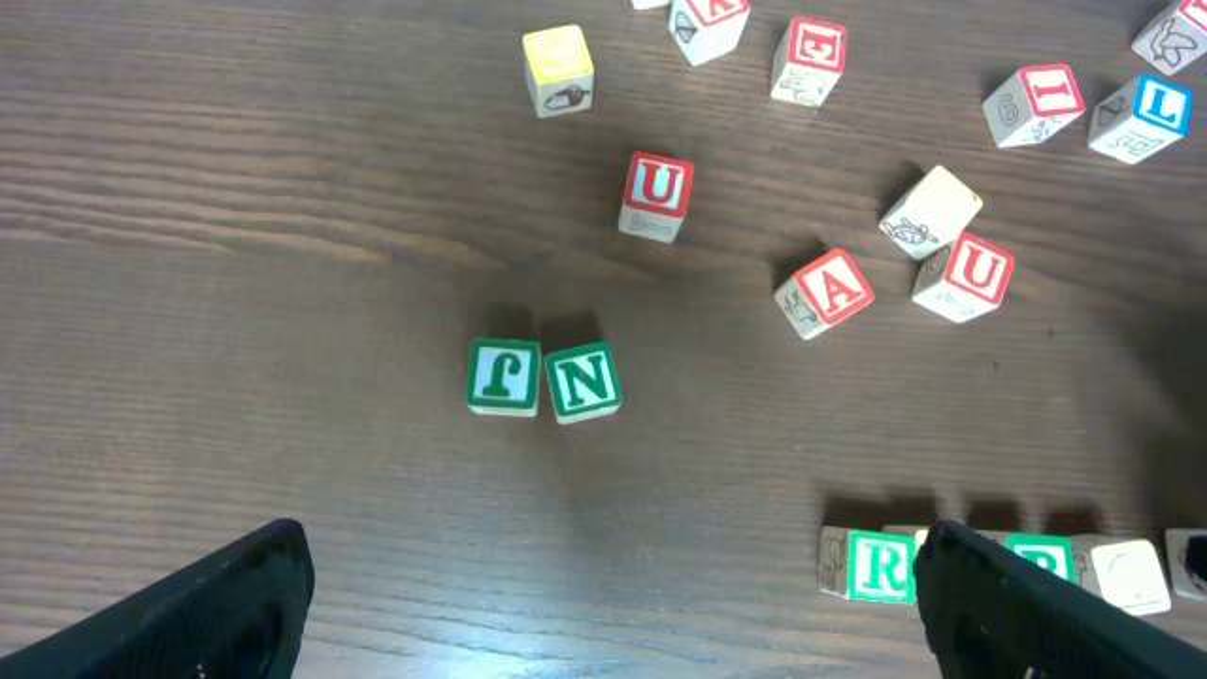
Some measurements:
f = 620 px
Q: Suppose a light puff of air blows the yellow block @ <555, 48> slightly toward the camera's left. Do the yellow block @ <555, 48> and the red-lettered cube @ <823, 295> end up further apart or closer together?
(1) further apart
(2) closer together
A: (1) further apart
Q: If a tape measure were stretched from the red-lettered cube @ <823, 295> to the yellow block @ <555, 48>, which way would it unroll in the image, left or right?
(1) left
(2) right
A: (1) left
Q: If y increases upward from the bottom of the image, is the y of the green-lettered cube @ <504, 359> minus the y of the yellow block @ <555, 48> negative or positive?
(1) negative
(2) positive
A: (1) negative
Q: If pixels are streamed from the bottom row upward, does the yellow block @ <555, 48> arrive after the red-lettered cube @ <823, 295>?
(1) yes
(2) no
A: (1) yes
